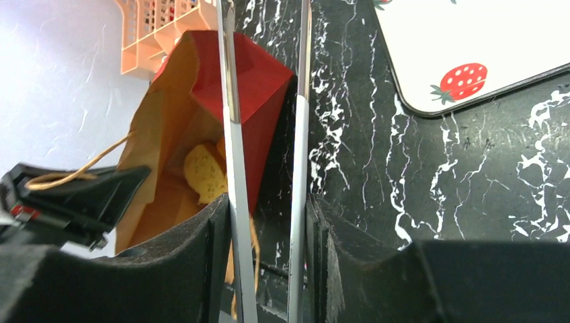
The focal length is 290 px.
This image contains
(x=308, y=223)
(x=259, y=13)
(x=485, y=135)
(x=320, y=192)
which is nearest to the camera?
(x=308, y=223)

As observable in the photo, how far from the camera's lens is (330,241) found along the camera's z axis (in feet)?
0.282

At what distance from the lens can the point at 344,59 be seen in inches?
17.95

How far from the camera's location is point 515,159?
322mm

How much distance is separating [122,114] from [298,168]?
2.716ft

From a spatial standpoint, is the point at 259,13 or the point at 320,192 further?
the point at 259,13

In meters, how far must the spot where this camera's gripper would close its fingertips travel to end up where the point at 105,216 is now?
0.268

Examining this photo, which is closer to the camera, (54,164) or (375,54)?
(375,54)

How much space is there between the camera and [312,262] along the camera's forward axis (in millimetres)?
123

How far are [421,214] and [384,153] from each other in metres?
0.097

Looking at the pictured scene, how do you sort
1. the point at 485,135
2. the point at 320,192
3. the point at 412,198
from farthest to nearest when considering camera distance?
the point at 320,192 > the point at 412,198 > the point at 485,135

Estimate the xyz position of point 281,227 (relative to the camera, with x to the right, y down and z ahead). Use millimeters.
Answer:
(-6, 111, 521)

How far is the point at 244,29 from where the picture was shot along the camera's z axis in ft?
1.960

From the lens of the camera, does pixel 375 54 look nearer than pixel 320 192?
Yes

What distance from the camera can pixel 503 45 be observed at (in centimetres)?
32.8

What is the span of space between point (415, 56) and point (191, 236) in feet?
1.297

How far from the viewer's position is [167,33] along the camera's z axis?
642 millimetres

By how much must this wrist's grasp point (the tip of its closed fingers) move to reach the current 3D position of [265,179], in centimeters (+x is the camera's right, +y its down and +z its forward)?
(-2.8, 1.0, 39.8)

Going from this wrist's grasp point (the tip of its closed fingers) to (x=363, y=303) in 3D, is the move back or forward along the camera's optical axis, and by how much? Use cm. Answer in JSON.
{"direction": "back", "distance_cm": 9.1}

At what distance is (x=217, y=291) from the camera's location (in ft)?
0.374

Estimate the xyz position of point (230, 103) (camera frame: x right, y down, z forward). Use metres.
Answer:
(-0.027, -0.030, 0.142)

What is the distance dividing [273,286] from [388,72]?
0.409m

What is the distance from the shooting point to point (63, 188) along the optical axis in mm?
283

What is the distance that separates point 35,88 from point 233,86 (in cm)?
76.6

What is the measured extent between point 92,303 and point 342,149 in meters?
0.429

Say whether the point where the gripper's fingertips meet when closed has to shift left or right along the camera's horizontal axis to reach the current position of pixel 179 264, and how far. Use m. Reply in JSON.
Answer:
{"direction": "left", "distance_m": 0.017}

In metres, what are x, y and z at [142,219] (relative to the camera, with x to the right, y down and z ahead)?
(-0.193, 0.074, 0.393)
